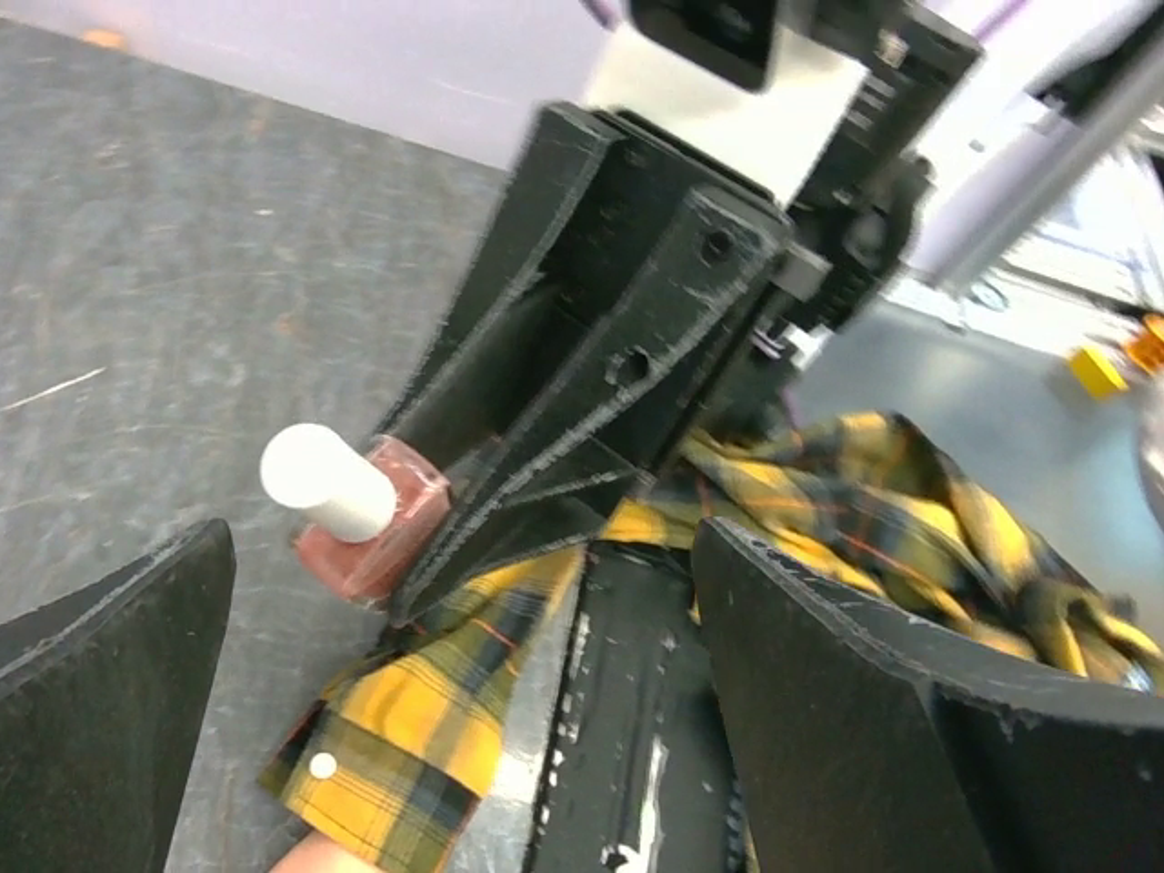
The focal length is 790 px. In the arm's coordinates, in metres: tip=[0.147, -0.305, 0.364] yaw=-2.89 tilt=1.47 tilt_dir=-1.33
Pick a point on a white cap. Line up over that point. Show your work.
White cap: pixel (324, 482)
Going straight down, the gripper lands at: (385, 802)
Gap right in the picture ≈ -0.026 m
Gap up in the picture ≈ 0.005 m
Picture right, in the arm's axes = (cos(yaw), sin(yaw)) = (cos(-2.89), sin(-2.89)) = (-0.969, -0.249)
Picture up, in the arm's axes = (-sin(yaw), cos(yaw)) = (0.249, -0.969)
Move = gap right × picture right + gap up × picture up = -0.026 × (-0.969, -0.249) + 0.005 × (0.249, -0.969) = (0.026, 0.002) m
New position = tip + move = (0.147, -0.305) + (0.026, 0.002) = (0.173, -0.303) m
Length of the move = √(0.026² + 0.002²) = 0.026 m
Lined up already (within 0.02 m)? 0.026 ≥ 0.02, so no
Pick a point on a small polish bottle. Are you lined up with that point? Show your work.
Small polish bottle: pixel (373, 501)
Going straight down, the gripper lands at: (385, 802)
Gap right in the picture ≈ -0.017 m
Gap up in the picture ≈ 0.010 m
Picture right, in the arm's axes = (cos(yaw), sin(yaw)) = (cos(-2.89), sin(-2.89)) = (-0.969, -0.249)
Picture up, in the arm's axes = (-sin(yaw), cos(yaw)) = (0.249, -0.969)
Move = gap right × picture right + gap up × picture up = -0.017 × (-0.969, -0.249) + 0.010 × (0.249, -0.969) = (0.019, -0.005) m
New position = tip + move = (0.147, -0.305) + (0.019, -0.005) = (0.166, -0.310) m
Length of the move = √(0.019² + (-0.005)²) = 0.01965 m
Lined up (within 0.02 m)? 0.01965 < 0.02, so yes
